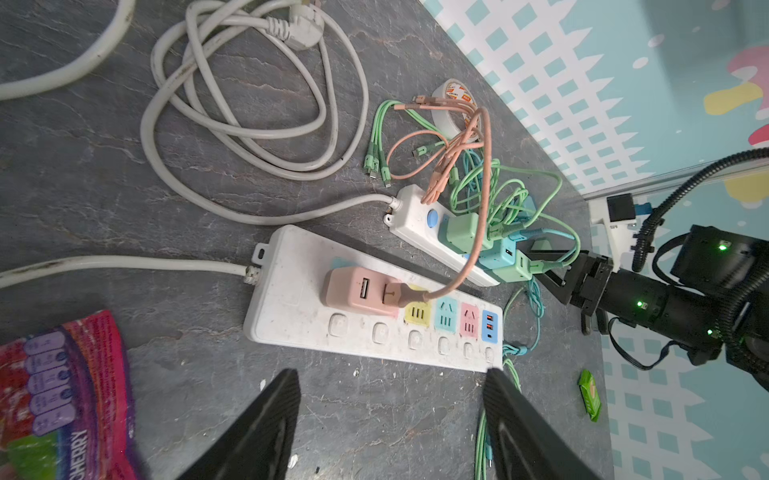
the pink plug at pixel (359,293) distance (gripper tips) (mm) = 82
